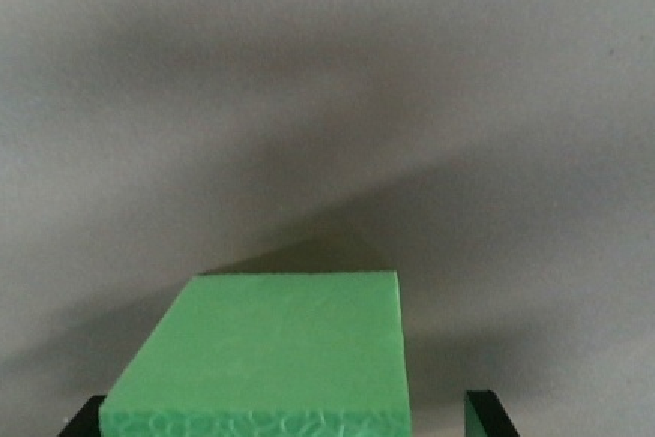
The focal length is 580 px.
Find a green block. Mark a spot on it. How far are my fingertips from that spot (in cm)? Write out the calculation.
Where the fingertips would meet: at (295, 400), depth ≈ 16.4 cm
Green block: at (256, 425), depth ≈ 11.1 cm
Ahead = object depth − fingertip depth = 11.1 − 16.4 = -5.3 cm
Right of the fingertips ≈ -0.4 cm
Down from the fingertips ≈ -1.4 cm
Total distance = √(ahead² + right² + down²) = √((-5.3)² + (-0.4)² + (-1.4)²) = 5.5 cm
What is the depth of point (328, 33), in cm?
14.4
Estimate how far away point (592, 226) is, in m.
0.158
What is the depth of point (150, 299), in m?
0.171
